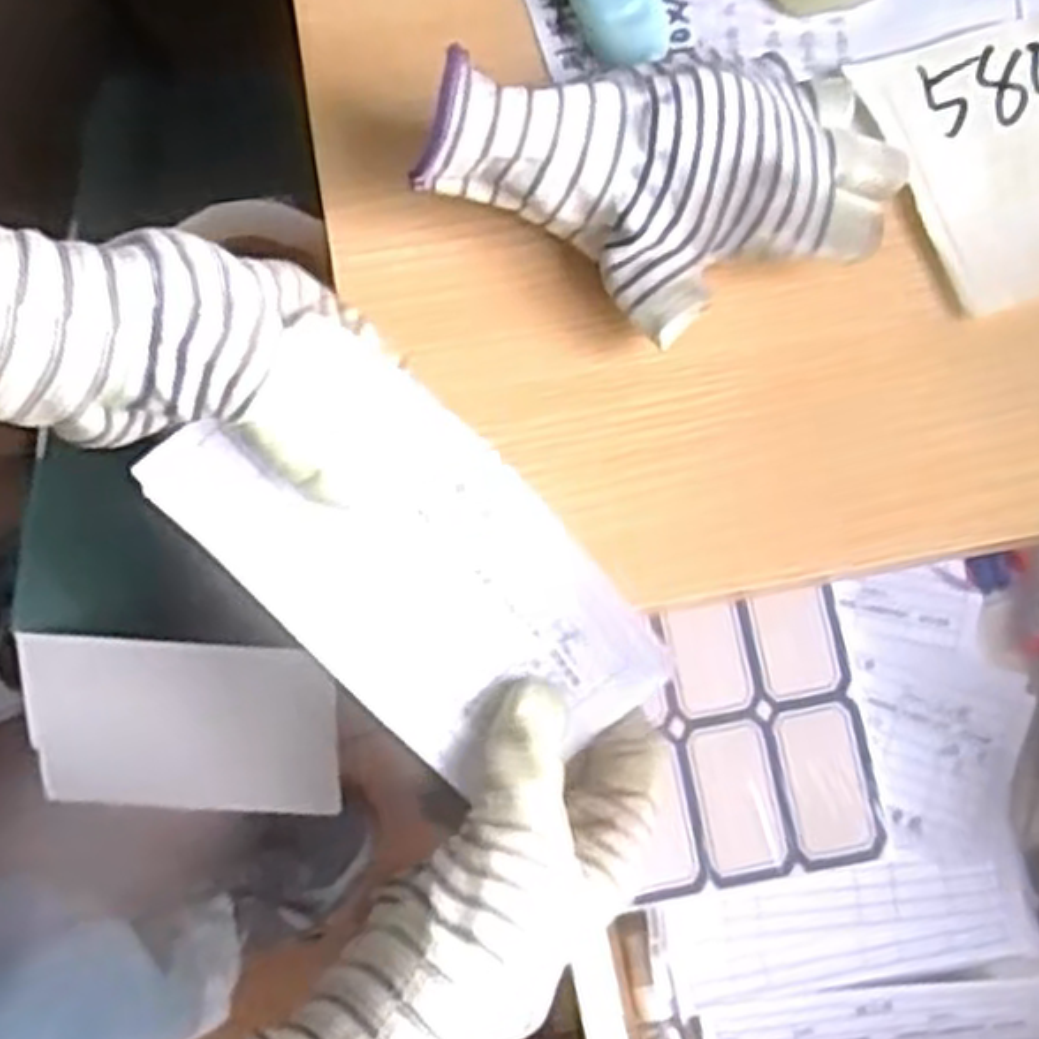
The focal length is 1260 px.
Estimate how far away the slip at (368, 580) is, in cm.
37.9
